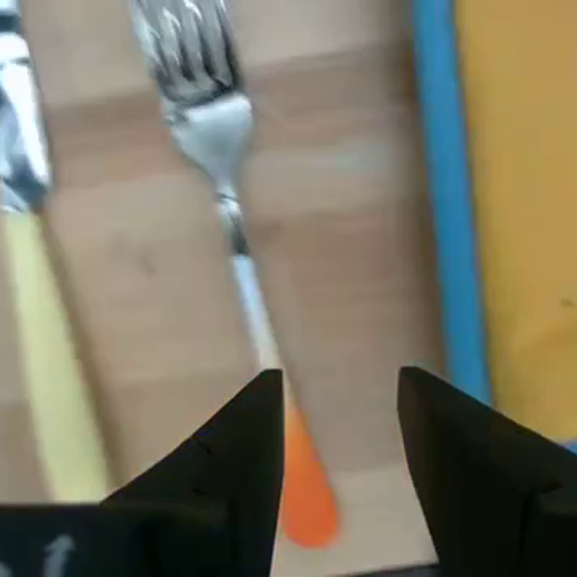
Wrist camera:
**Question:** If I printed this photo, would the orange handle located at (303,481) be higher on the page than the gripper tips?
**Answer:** Nope

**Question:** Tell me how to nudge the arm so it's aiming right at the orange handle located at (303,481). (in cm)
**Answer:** Left: 0.5 centimetres, down: 7.2 centimetres

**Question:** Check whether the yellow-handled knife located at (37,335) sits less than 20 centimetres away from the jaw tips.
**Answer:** Yep

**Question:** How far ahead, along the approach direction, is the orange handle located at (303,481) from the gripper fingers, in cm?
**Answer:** 5.6 centimetres

